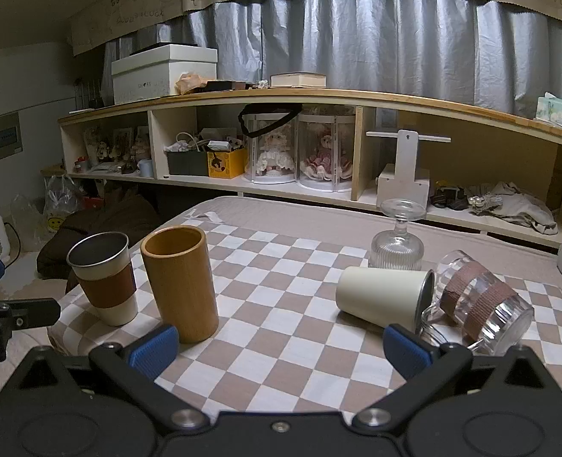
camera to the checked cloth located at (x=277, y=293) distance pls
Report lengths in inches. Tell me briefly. 16.9 inches, roughly.
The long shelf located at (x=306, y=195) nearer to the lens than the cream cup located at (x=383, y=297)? no
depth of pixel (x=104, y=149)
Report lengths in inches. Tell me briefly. Around 53.5 inches.
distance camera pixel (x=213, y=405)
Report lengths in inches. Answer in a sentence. It's about 10.5 inches away.
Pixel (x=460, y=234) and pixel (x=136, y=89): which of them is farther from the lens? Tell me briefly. pixel (x=136, y=89)
